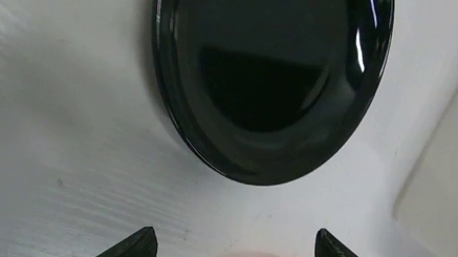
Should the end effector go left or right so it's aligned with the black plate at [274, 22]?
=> Right.
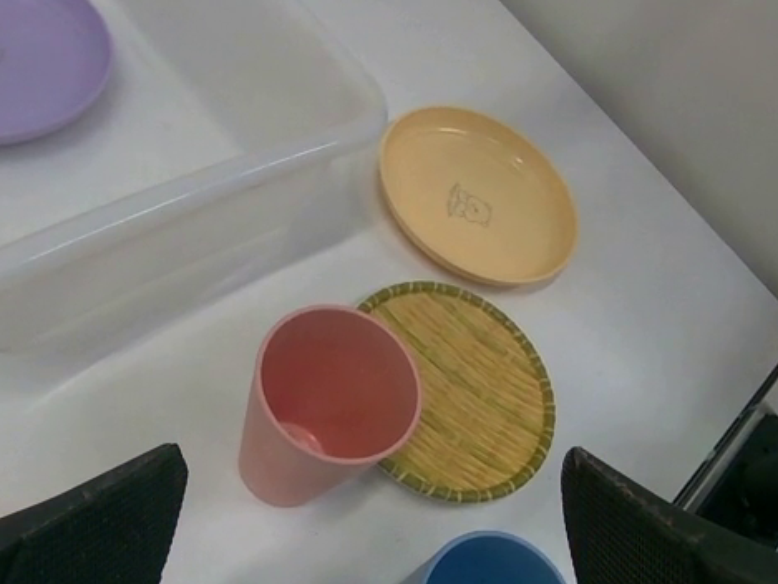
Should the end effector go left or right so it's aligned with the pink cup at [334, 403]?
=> Left.
